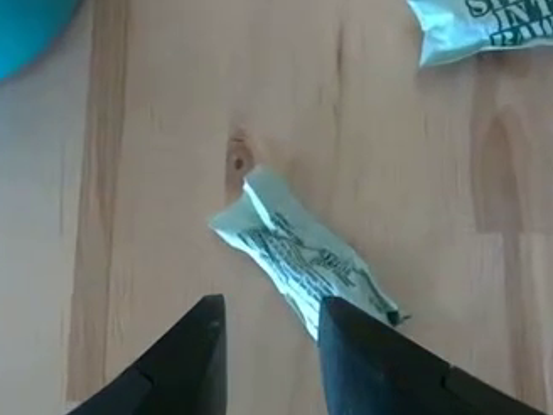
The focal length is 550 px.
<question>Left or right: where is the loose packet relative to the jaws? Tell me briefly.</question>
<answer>Right!</answer>
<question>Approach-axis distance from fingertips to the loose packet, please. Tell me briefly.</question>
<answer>Roughly 3.0 centimetres ahead of the tips.</answer>
